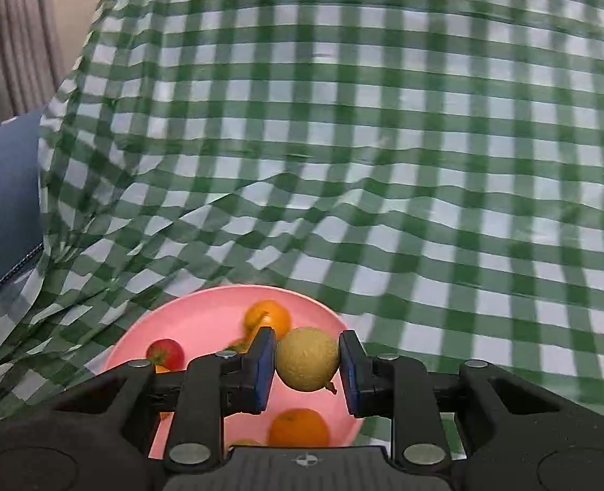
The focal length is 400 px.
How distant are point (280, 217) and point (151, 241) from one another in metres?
0.154

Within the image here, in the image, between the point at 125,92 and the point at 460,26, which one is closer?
the point at 460,26

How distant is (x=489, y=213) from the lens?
0.417 meters

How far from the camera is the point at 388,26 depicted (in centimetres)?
48.2

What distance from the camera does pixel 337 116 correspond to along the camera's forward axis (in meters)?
0.524

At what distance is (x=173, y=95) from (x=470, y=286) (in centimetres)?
47.9

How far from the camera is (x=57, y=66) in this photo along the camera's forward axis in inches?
33.60

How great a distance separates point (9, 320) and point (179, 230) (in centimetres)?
22.2

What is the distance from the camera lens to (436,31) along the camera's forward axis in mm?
469

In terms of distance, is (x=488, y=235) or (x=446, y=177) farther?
(x=446, y=177)

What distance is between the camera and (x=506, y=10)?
1.417 ft

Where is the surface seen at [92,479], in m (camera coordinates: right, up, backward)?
(-0.032, -0.035, -0.046)

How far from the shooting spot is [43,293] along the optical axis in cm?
35.2

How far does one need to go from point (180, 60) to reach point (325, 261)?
38.9 centimetres

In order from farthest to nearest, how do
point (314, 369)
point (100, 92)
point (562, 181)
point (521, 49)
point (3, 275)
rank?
point (100, 92), point (521, 49), point (562, 181), point (3, 275), point (314, 369)

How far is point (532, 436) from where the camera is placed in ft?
0.181

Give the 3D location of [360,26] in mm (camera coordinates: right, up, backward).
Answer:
(81, 305, -491)
